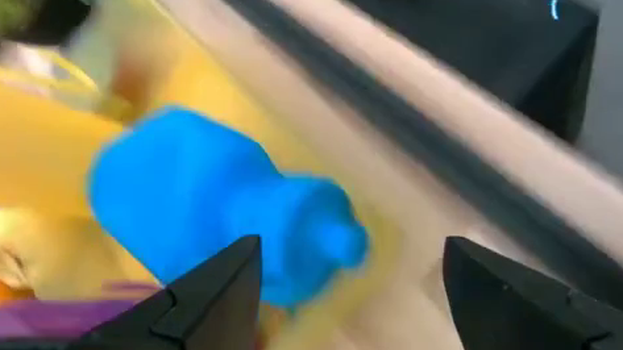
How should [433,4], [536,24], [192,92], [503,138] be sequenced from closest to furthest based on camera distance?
[503,138]
[192,92]
[536,24]
[433,4]

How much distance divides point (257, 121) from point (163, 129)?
9.4 cm

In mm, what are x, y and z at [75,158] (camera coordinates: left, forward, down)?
(141, 256, -10)

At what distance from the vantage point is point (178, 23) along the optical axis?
0.36 metres

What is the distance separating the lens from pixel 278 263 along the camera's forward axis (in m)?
0.16

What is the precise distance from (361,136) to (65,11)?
30.2cm

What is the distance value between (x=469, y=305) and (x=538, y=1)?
69.3cm

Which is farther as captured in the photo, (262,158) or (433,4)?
(433,4)

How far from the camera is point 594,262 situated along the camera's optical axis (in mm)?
169

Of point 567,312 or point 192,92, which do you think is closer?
point 567,312

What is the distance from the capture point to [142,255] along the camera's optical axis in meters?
0.20

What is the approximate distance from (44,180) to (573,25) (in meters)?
0.68

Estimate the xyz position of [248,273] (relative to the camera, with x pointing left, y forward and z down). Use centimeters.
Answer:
(1.3, 9.0, 2.1)

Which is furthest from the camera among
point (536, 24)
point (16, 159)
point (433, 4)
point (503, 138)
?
point (433, 4)

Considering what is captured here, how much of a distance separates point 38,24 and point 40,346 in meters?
0.44

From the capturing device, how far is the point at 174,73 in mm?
346

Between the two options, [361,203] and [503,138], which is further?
[361,203]

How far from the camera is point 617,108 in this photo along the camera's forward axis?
0.87 m

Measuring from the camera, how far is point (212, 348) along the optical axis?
7.0 cm

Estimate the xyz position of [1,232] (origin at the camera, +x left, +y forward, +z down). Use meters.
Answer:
(0.233, 0.321, 0.043)

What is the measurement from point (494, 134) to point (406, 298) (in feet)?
0.30

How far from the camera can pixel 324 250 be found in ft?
0.54

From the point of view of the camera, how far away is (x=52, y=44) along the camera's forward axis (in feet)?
1.34
